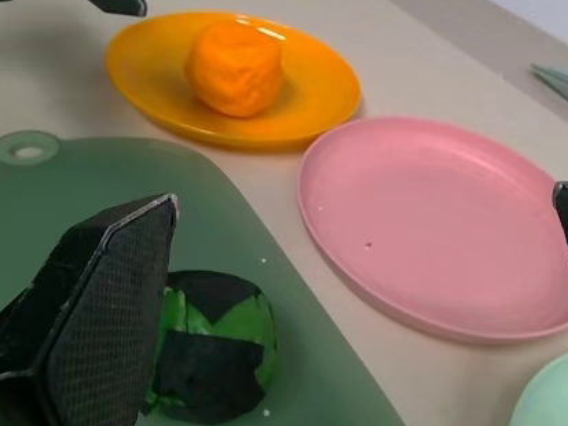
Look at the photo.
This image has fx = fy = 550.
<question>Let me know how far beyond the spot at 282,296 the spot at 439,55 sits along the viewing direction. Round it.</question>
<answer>28 centimeters</answer>
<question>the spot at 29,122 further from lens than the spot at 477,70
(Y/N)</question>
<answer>N</answer>
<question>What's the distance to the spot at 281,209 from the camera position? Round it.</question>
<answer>34 centimeters</answer>
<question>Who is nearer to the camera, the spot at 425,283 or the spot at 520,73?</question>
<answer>The spot at 425,283</answer>
